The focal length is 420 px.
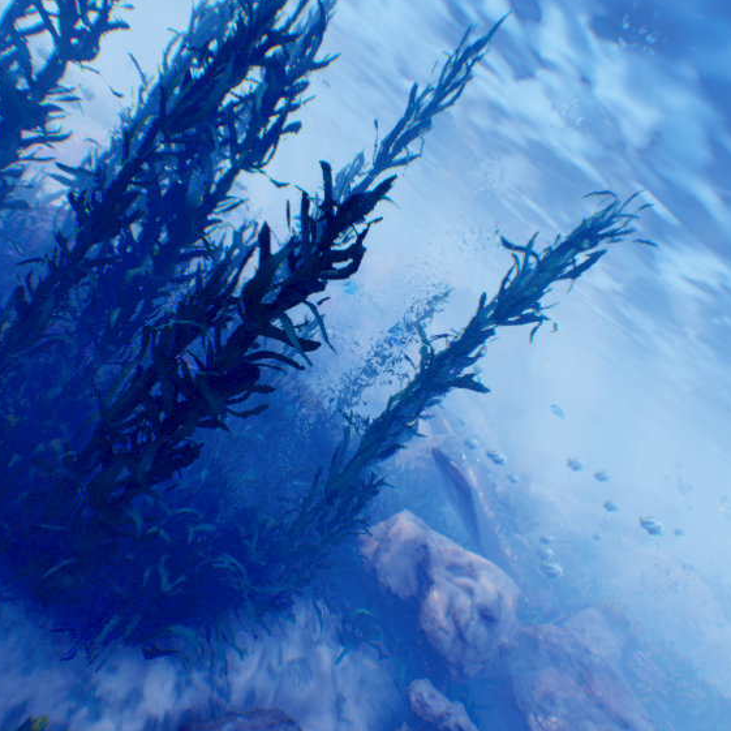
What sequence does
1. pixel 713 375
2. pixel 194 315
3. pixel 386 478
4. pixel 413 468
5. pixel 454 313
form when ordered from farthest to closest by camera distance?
1. pixel 454 313
2. pixel 713 375
3. pixel 413 468
4. pixel 386 478
5. pixel 194 315

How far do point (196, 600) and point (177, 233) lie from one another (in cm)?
450

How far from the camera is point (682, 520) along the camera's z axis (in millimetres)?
48782

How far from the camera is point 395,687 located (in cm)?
781

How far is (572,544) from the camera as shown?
24.6 meters

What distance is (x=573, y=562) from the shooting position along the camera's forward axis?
67.5 feet

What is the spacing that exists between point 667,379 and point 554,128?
25581 millimetres

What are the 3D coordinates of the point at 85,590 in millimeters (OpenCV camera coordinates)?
(-3343, 2673, 5080)

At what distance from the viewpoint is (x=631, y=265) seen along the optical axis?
62.9 feet

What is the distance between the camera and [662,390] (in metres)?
35.7

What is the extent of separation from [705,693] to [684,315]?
14.8 meters

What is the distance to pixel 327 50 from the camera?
23.0 meters

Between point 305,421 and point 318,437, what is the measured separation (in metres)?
1.00

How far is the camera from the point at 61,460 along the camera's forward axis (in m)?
5.77

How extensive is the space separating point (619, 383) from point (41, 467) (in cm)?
5389

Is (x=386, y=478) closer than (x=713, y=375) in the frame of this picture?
Yes

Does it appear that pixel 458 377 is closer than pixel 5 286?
Yes

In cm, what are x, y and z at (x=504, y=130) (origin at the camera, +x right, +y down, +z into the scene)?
(573, -968, 1674)

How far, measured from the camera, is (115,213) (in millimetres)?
4014

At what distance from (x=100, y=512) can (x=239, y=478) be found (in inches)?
117

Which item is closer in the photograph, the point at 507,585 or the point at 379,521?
the point at 507,585

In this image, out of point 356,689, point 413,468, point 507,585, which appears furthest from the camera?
point 413,468

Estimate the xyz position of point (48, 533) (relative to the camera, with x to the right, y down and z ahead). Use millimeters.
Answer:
(-3920, 2065, 5234)
